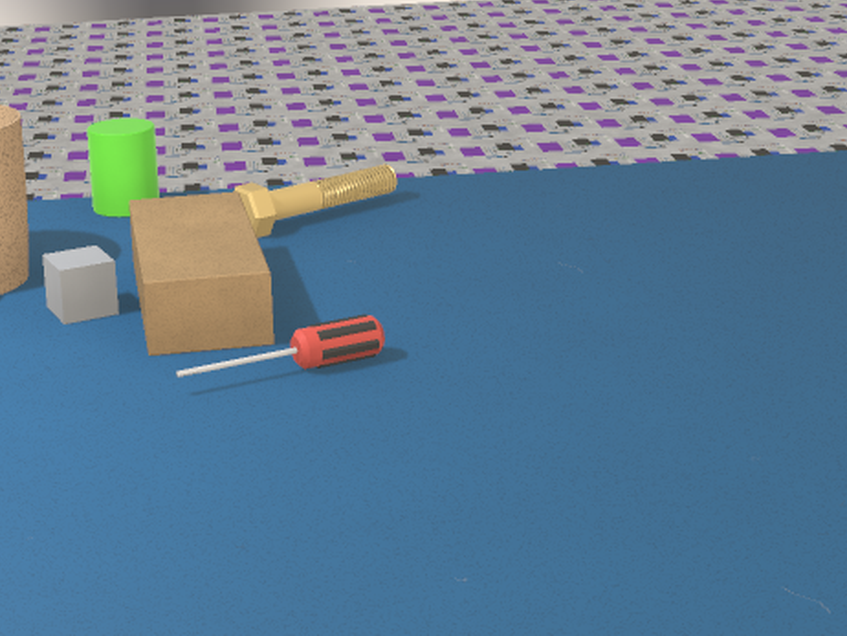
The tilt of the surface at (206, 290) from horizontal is 90 degrees.
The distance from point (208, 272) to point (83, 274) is 9 cm.
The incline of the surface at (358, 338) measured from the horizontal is 68 degrees.
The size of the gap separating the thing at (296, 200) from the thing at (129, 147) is 7 cm.
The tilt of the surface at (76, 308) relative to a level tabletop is 90 degrees.
